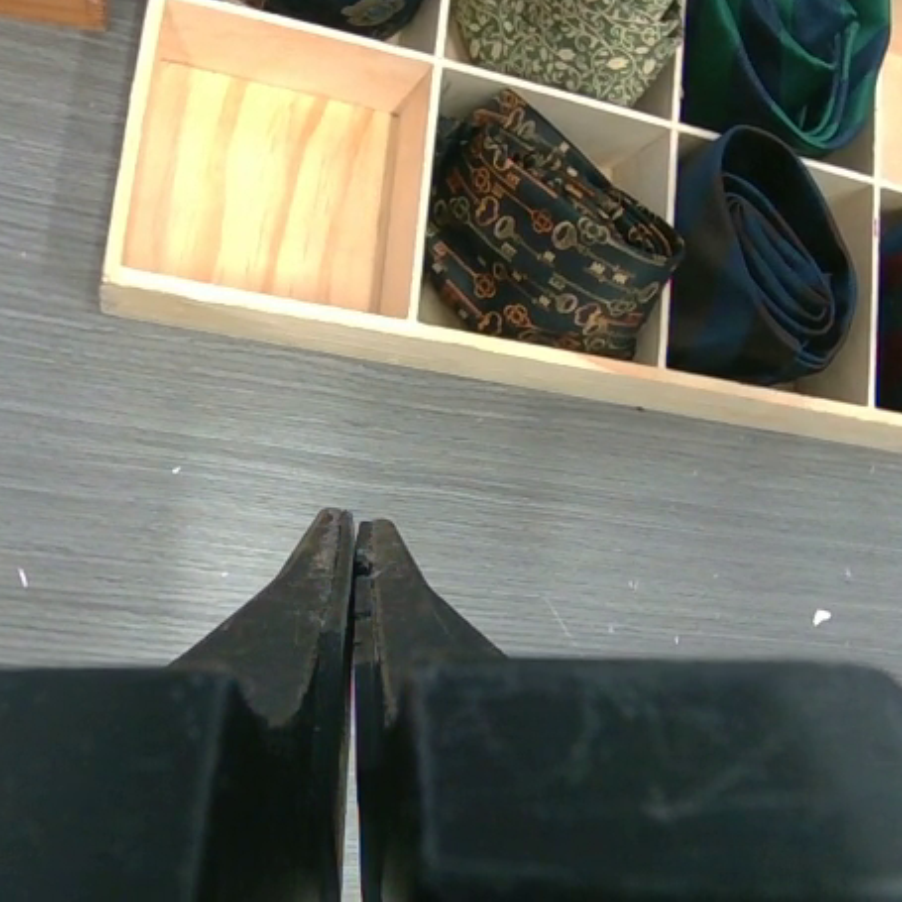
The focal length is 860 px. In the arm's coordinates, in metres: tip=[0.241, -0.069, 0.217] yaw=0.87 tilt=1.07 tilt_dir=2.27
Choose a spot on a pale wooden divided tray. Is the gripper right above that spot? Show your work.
Pale wooden divided tray: at (280, 123)
Going straight down, the gripper lands at: (211, 560)
Gap right in the image ≈ 0.022 m
Gap up in the image ≈ 0.182 m
Image right, in the arm's axes = (cos(yaw), sin(yaw)) = (cos(0.87), sin(0.87)) = (0.645, 0.764)
Image up, in the arm's axes = (-sin(yaw), cos(yaw)) = (-0.764, 0.645)
Move = gap right × image right + gap up × image up = 0.022 × (0.645, 0.764) + 0.182 × (-0.764, 0.645) = (-0.125, 0.134) m
New position = tip + move = (0.241, -0.069) + (-0.125, 0.134) = (0.116, 0.065) m
Distance to move = √((-0.125)² + 0.134²) = 0.183 m
Lined up (within 0.02 m)? 0.183 ≥ 0.02, so no
